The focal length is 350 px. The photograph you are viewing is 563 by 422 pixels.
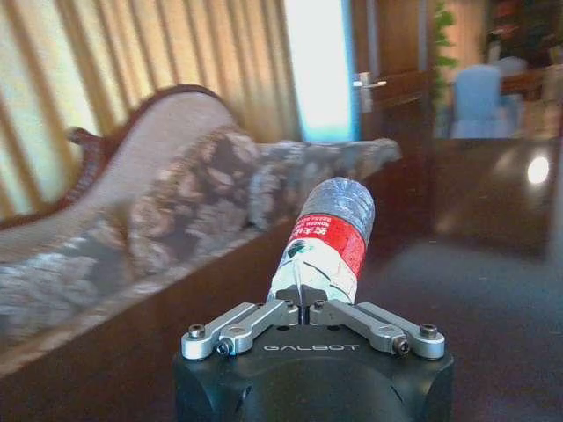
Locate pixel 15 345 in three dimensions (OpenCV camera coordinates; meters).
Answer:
(-0.784, 0.380, 1.005)

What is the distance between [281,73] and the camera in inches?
113.60

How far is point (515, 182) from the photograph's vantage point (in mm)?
574

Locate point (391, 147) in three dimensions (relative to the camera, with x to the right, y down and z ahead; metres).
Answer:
(0.450, -0.283, 1.437)

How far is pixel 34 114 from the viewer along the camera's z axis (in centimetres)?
167.0

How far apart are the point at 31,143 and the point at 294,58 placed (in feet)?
5.450

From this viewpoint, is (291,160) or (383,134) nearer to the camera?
(291,160)

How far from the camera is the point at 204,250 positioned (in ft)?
4.672

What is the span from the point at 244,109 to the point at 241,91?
0.428 ft

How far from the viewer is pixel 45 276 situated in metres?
1.092

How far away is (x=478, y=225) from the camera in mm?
451

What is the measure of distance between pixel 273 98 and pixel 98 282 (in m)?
2.122

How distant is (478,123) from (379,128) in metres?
1.839

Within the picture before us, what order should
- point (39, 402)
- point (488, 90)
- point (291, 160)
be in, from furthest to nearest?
point (488, 90)
point (291, 160)
point (39, 402)

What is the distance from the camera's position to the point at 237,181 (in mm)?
1572

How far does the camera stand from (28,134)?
1665mm
